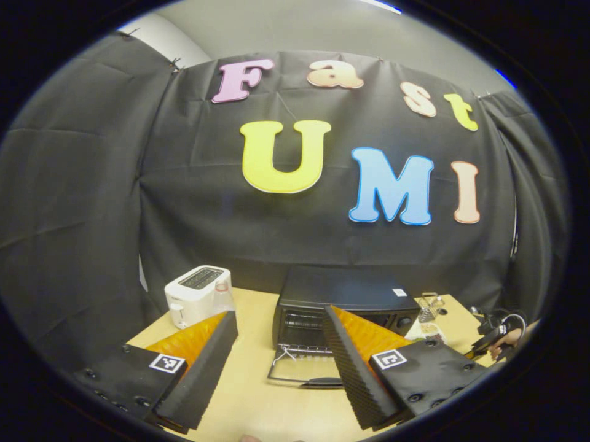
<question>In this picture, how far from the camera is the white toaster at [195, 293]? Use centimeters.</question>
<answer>That's 42.3 centimeters.</answer>
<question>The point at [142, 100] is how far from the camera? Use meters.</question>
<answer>0.559 meters, roughly.</answer>
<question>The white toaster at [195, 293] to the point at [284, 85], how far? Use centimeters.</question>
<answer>They're about 97.1 centimeters apart.</answer>
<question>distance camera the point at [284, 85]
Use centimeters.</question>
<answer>The point at [284, 85] sits about 68.3 centimeters away.</answer>
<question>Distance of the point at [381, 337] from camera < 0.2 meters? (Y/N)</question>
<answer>Y</answer>
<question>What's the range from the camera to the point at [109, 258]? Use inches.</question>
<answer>Around 19.9 inches.</answer>
